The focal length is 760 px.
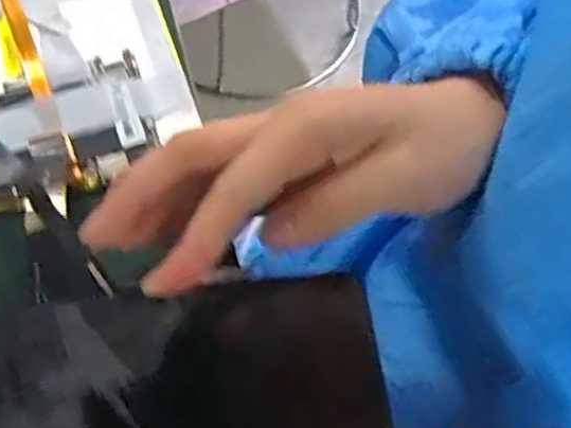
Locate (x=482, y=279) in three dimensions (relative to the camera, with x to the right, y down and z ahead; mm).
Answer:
(65, 21, 265)

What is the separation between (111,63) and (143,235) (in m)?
0.100

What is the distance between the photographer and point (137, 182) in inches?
9.62

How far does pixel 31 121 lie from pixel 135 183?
0.081 meters

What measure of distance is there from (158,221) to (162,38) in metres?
0.109

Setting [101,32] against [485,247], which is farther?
[101,32]

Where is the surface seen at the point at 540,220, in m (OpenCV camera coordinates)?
(0.079, 0.001, 0.248)

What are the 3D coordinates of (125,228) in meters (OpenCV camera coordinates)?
(-0.053, 0.005, 0.245)

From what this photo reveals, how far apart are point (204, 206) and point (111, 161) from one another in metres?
0.069

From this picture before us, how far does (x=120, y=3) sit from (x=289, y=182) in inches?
5.44

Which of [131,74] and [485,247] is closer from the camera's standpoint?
[485,247]

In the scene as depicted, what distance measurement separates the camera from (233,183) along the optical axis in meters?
0.244

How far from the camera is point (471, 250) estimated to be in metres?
0.267

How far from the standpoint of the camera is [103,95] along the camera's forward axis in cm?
30.3

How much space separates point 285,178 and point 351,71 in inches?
39.74

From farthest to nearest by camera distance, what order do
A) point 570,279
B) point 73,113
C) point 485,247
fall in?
1. point 73,113
2. point 485,247
3. point 570,279

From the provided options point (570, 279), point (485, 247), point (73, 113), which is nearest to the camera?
point (570, 279)

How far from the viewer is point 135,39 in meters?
0.320

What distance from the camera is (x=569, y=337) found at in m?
0.238

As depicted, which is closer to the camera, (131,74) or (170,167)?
(170,167)

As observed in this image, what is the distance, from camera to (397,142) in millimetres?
247

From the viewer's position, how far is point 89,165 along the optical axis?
0.954 feet

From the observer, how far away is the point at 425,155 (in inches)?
9.74
